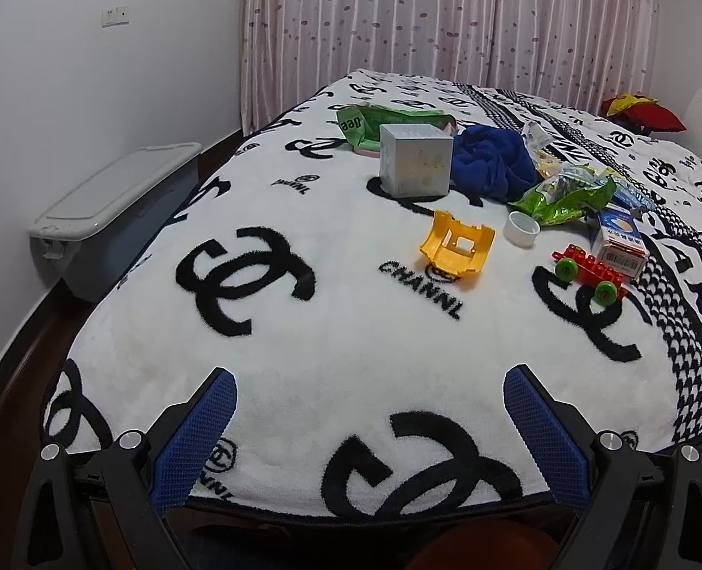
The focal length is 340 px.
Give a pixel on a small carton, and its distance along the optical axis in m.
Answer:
(621, 248), 0.228 m

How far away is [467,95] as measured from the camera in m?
1.026

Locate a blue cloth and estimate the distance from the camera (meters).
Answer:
(495,158), 0.313 meters

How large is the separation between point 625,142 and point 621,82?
163.6 centimetres

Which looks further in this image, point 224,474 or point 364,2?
point 364,2

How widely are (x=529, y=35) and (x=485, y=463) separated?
2.509m

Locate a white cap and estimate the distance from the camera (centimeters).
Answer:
(522, 227), 28.1 centimeters

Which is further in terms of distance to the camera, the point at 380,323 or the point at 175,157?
the point at 175,157

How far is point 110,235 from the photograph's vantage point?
784 mm

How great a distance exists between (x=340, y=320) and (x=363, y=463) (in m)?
0.088

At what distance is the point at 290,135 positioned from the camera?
1.669ft

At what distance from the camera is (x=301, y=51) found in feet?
6.290

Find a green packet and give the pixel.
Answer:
[395, 116]

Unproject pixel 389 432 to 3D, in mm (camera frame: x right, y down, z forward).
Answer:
(20, 81, 170)

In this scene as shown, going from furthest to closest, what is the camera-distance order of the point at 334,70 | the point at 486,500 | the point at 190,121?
the point at 334,70 → the point at 190,121 → the point at 486,500

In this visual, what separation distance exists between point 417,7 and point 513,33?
669 millimetres

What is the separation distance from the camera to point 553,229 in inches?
11.44

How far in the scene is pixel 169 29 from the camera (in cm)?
113.6

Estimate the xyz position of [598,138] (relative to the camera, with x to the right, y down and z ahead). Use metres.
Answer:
(0.759, -0.454, 0.750)

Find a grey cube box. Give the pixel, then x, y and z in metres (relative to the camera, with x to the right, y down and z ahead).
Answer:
(414,160), at (0.059, -0.118, 0.297)

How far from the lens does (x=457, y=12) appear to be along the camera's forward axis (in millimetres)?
1554

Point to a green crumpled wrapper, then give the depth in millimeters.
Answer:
(565, 199), 283 millimeters

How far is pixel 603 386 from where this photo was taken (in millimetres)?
174
